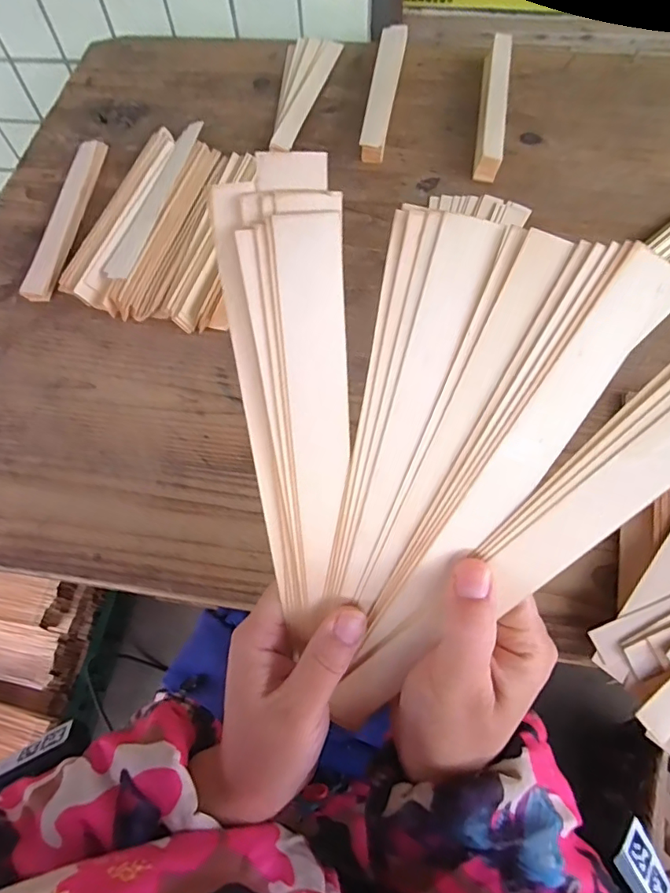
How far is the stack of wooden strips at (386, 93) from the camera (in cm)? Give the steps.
Opposite edges: (396, 24), (368, 163)
Real size ~ 18.2 cm
Apparent size = sqrt((396 - 368)**2 + (163 - 24)**2) = 142 px
Focal length ~ 490 px
Distance from the camera = focal length * real size / apparent size = 490 * 18.2 / 142 = 62.8 cm
